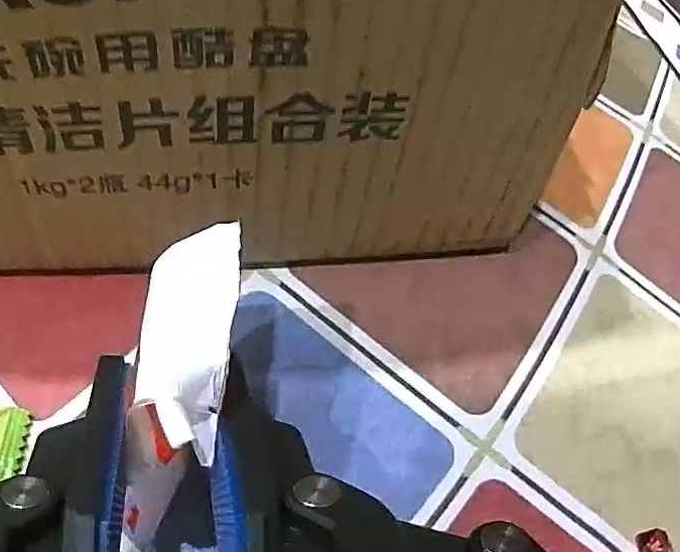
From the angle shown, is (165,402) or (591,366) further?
(591,366)

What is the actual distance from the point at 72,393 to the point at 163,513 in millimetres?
37

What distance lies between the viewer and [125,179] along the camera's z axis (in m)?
0.12

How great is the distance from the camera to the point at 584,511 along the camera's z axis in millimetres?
138

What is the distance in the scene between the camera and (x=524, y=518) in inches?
5.36

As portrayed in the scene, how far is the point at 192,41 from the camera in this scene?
0.10 m

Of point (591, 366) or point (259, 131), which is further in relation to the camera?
point (591, 366)

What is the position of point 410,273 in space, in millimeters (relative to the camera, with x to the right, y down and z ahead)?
(19, 0, 171)

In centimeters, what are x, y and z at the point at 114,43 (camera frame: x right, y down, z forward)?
(-3.7, -3.9, 9.5)

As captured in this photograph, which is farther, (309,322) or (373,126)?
(309,322)

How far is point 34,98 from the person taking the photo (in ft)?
0.33

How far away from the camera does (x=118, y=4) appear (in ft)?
0.29

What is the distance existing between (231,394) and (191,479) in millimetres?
36

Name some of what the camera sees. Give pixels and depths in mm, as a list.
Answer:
- white snack packet (188,328): 104 mm

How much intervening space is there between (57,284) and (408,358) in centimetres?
9.3

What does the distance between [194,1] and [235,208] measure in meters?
0.06

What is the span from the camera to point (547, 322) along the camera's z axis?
6.59 inches

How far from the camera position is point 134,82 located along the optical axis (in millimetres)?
103
